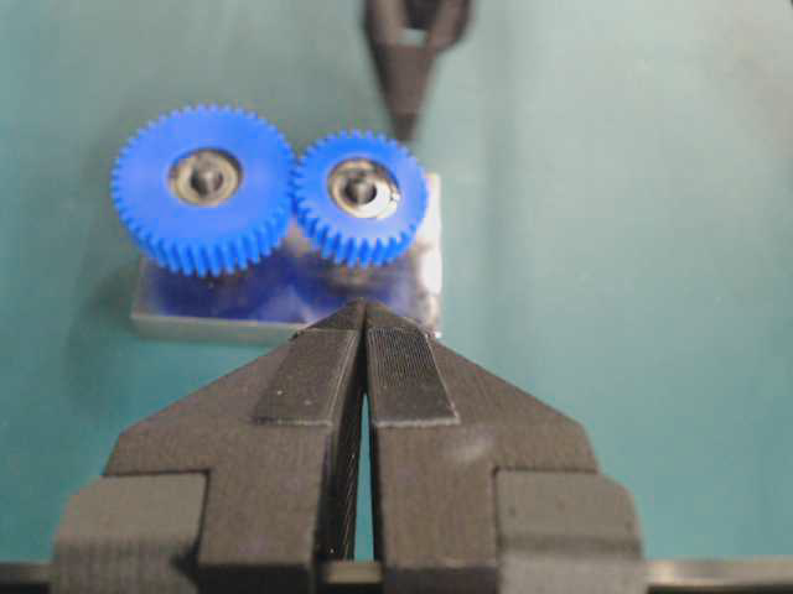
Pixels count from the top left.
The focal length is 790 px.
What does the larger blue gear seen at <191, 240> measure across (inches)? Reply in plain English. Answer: The width across the larger blue gear seen at <191, 240> works out to 2.9 in.
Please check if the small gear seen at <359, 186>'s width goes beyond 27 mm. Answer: yes
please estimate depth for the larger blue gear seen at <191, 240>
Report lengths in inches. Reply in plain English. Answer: The larger blue gear seen at <191, 240> appears at a camera distance of 12.8 in.
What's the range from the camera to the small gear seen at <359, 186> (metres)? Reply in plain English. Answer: Seen from the camera, the small gear seen at <359, 186> lies at a depth of 0.337 m.
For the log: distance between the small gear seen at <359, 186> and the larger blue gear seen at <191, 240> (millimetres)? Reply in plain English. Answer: Taking depth into account, the small gear seen at <359, 186> and the larger blue gear seen at <191, 240> are 74 mm apart.
